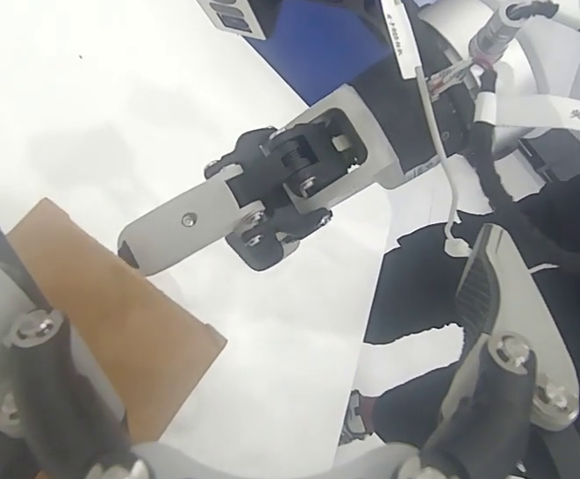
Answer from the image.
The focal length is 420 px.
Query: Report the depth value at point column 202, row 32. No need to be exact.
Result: around 447mm
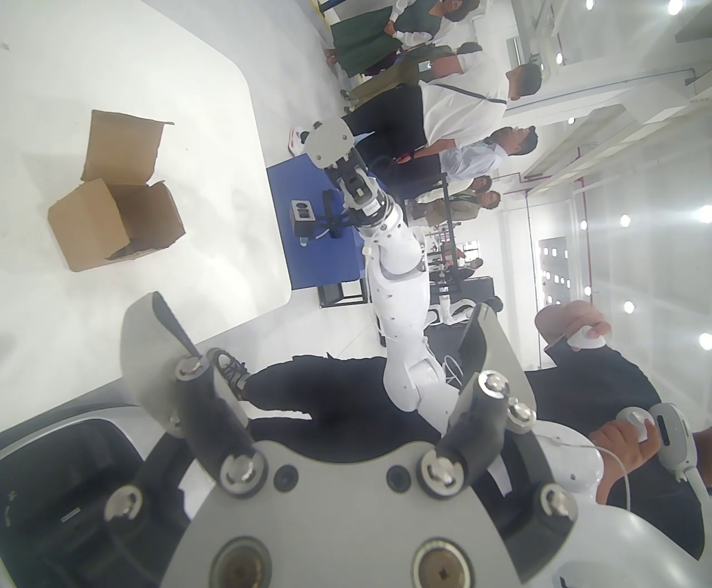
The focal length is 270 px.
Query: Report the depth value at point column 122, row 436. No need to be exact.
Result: around 603mm
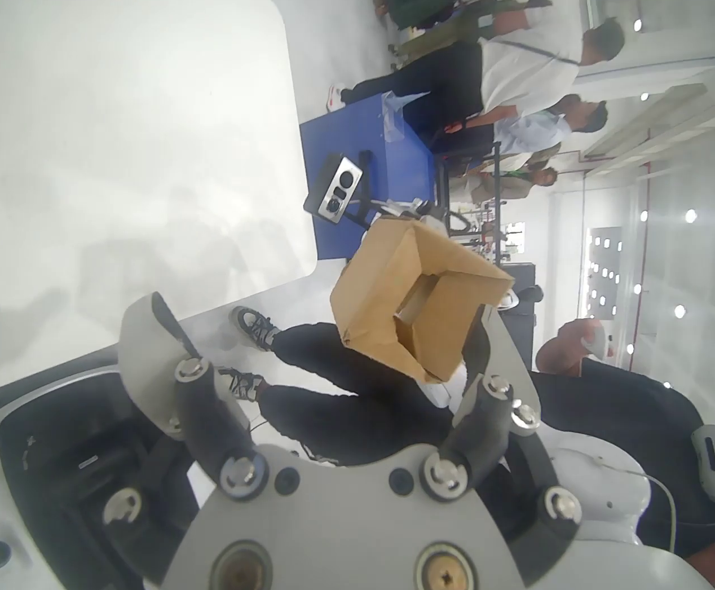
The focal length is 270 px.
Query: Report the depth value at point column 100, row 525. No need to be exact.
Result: around 512mm
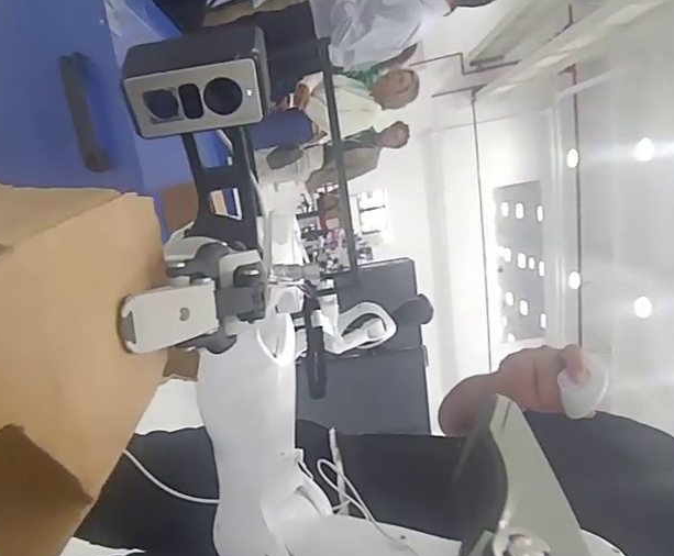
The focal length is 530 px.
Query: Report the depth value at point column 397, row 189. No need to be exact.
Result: around 6548mm
